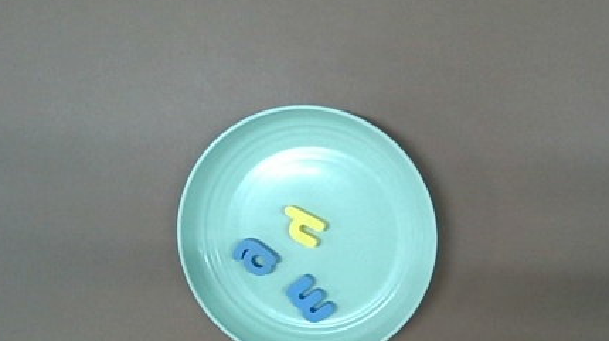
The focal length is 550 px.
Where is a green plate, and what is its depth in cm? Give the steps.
Position in the image: (317, 160)
Opposite edges: (214, 142), (399, 327)
Size in pixels = sqrt((399 - 214)^2 + (327 - 142)^2) = 262 px
Real size: about 19.7 cm
Distance from the camera = focal length * real size / size in pixels = 550 * 19.7 / 262 = 41.4 cm
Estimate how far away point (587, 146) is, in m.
0.411
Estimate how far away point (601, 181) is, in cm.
41.4
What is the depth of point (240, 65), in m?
0.425
